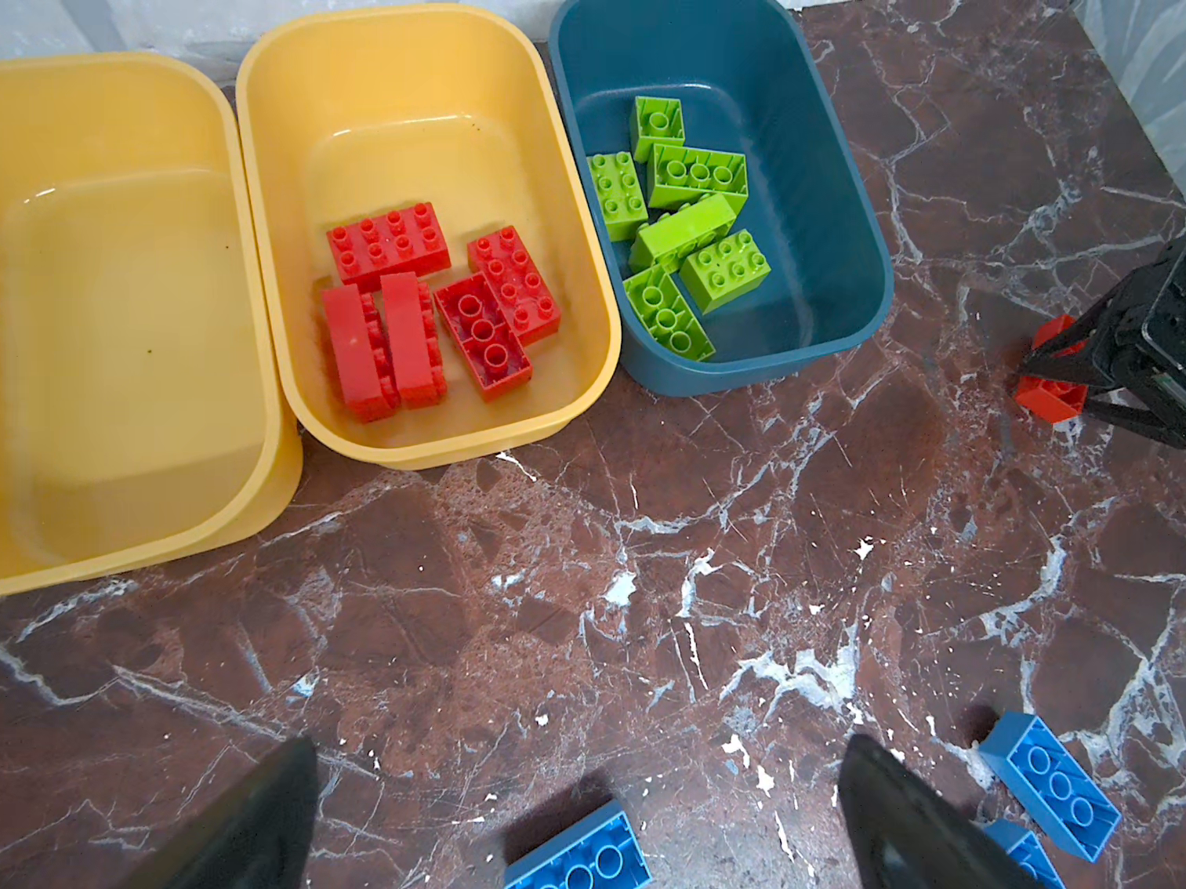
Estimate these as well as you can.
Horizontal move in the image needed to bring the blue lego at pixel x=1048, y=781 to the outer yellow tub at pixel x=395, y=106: left.
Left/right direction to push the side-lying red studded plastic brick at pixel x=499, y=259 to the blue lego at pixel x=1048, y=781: right.
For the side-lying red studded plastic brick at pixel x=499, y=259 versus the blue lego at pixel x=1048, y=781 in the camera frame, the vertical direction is up.
